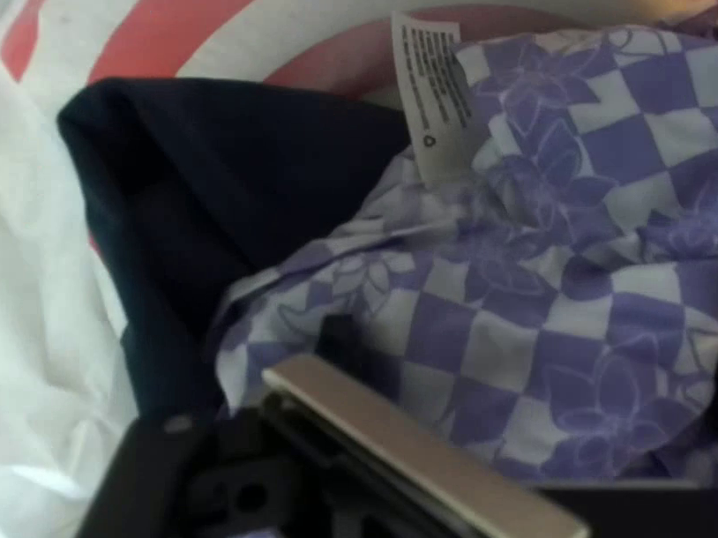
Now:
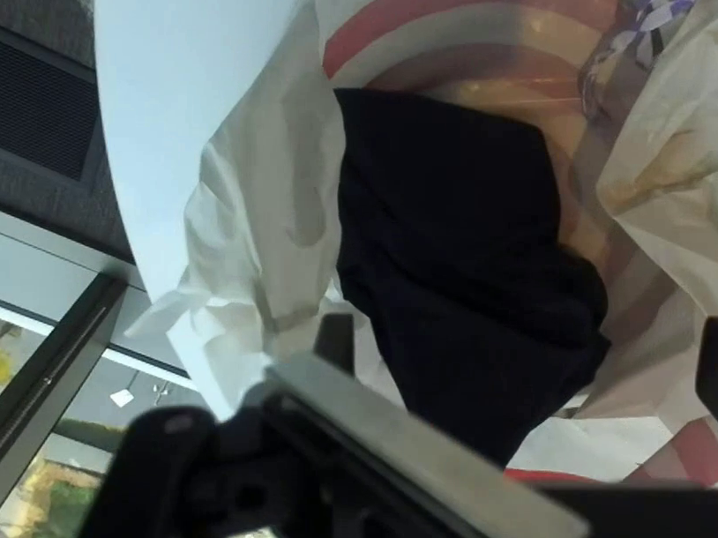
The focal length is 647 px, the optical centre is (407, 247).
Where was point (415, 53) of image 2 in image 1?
[336, 18]
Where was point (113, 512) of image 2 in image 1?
on the gripper
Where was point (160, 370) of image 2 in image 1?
hidden
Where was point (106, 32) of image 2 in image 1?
out of view
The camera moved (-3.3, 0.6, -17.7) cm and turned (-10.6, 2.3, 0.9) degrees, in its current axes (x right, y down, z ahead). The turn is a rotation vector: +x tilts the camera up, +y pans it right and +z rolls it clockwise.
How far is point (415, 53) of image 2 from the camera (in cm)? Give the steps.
Match in image 1: (336, 18)
Lens distortion: small
With the camera's turn undone = (336, 18) rotated by (10.6, -2.3, -0.9) degrees = (297, -128)
Parallax in y = -128 − 53 = -181 px
Pixels from centre = -128 − 247 = -375 px
Depth = (focal length × move down − pixels from centre × move ahead) ÷ parallax = (647 × 0.6 − (-375) × (-17.7)) ÷ (-181) = (388.2 − 6637.5) ÷ (-181) = -6249.3 ÷ (-181) = 34.5 cm
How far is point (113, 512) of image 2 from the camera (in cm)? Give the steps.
Match in image 1: it moves with the camera, so can't triangulate
Estimated depth ≈ 8.3 cm
